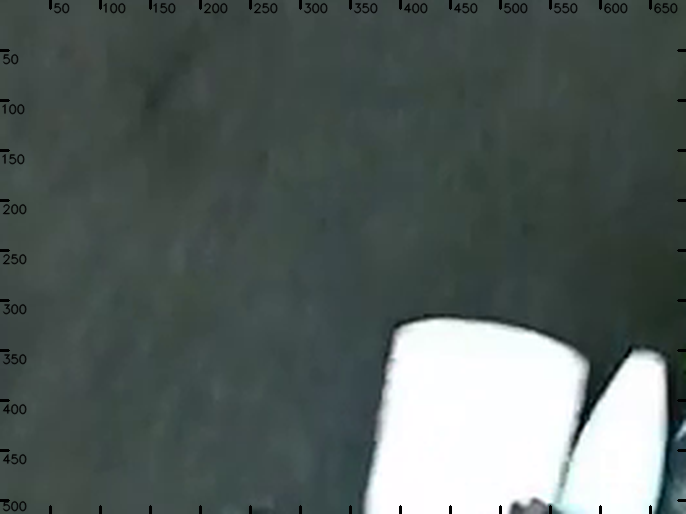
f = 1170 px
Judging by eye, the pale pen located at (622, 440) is 12.2 centimetres from the camera.
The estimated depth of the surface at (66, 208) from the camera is 12.7 centimetres.
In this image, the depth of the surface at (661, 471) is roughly 12.5 centimetres.
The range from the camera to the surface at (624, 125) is 12.1 centimetres.
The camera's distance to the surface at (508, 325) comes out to 12.6 centimetres.
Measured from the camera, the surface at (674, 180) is 12.2 centimetres away.
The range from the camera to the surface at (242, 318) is 12.8 centimetres.
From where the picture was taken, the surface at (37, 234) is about 12.8 centimetres away.
